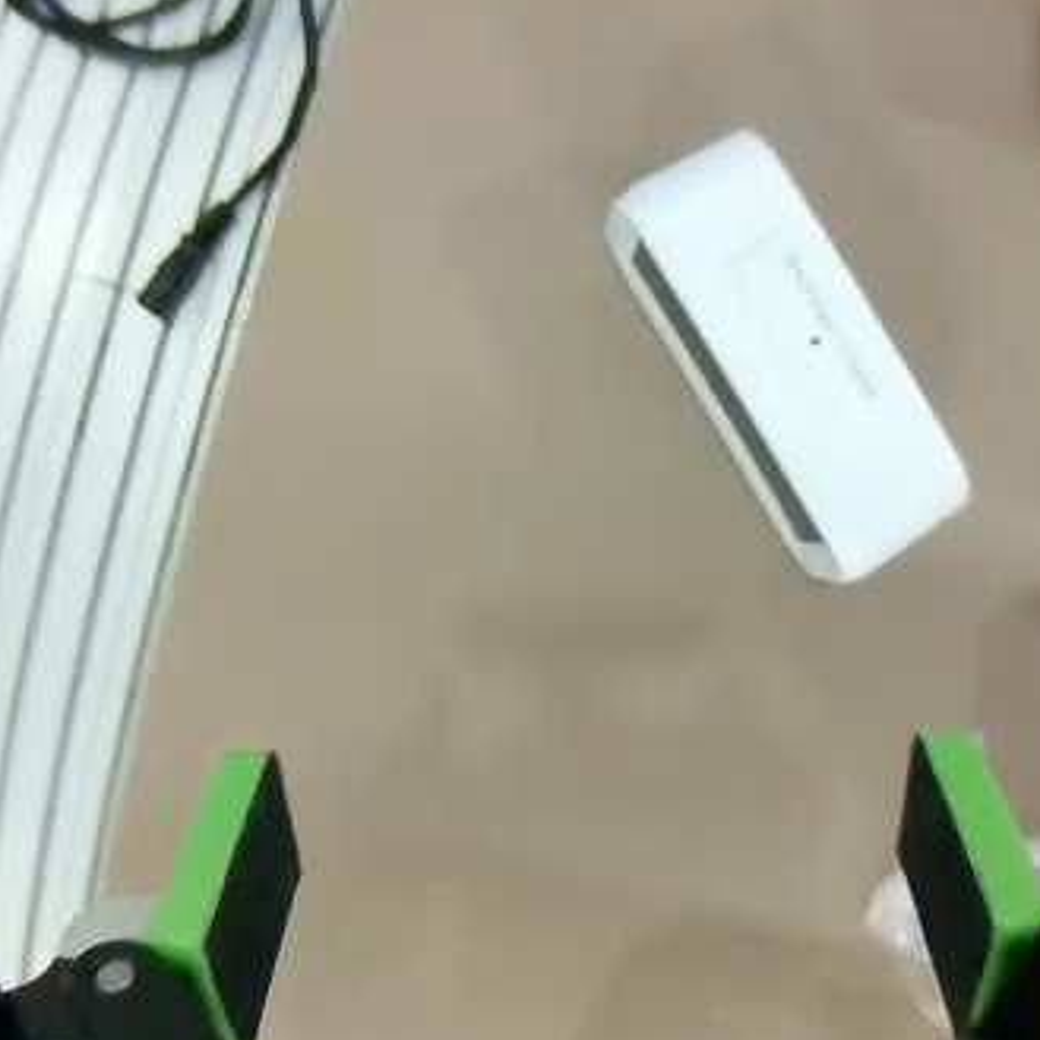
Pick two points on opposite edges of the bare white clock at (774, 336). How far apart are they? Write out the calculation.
Physical size ≈ 13.2 cm
Edge pixels: (670, 165), (903, 549)
Size in pixels = sqrt((903 - 670)^2 + (549 - 165)^2) = 449 px
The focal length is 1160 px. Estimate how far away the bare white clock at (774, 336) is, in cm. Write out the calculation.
Depth = focal length * physical size / size in pixels = 1160 * 13.2 / 449 = 34.1 cm
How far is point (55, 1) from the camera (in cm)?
52.6
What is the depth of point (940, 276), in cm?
39.9
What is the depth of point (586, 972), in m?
0.39
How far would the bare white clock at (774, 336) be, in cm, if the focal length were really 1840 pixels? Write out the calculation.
Depth = focal length * physical size / size in pixels = 1840 * 13.2 / 449 = 54.1 cm
